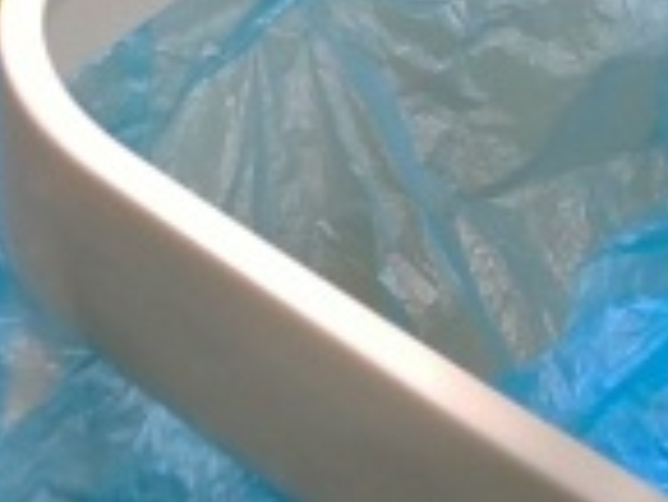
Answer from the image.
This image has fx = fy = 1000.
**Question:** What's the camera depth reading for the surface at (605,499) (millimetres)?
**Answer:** about 101 millimeters

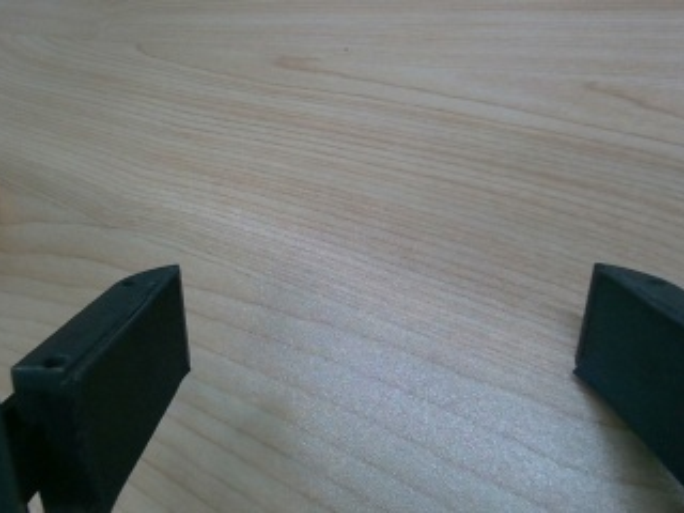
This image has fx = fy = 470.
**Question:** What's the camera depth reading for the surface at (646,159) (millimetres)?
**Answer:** about 123 millimeters

